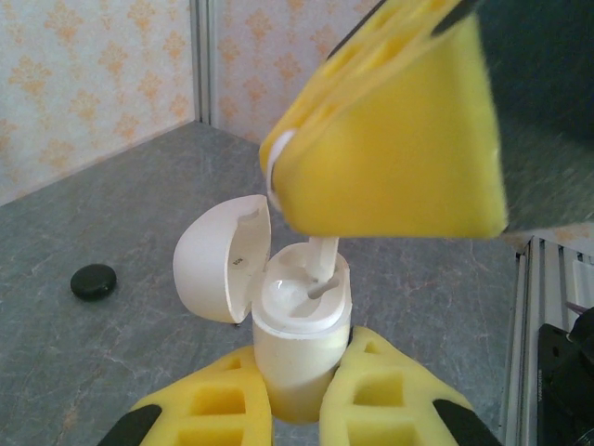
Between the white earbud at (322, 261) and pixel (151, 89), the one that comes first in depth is the white earbud at (322, 261).
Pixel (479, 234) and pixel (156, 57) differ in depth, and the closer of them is pixel (479, 234).
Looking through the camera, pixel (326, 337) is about 0.075 metres away.
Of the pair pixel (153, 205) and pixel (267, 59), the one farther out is pixel (267, 59).
